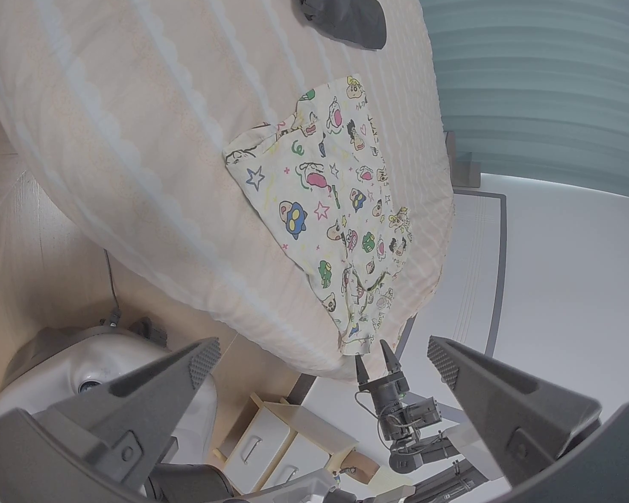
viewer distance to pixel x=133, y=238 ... 174 mm
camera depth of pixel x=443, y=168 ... 1070 mm
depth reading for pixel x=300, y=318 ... 359 mm
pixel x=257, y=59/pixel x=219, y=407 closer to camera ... Pixel x=257, y=59
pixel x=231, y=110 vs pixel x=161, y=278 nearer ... Pixel x=231, y=110
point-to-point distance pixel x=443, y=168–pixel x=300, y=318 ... 1176 mm
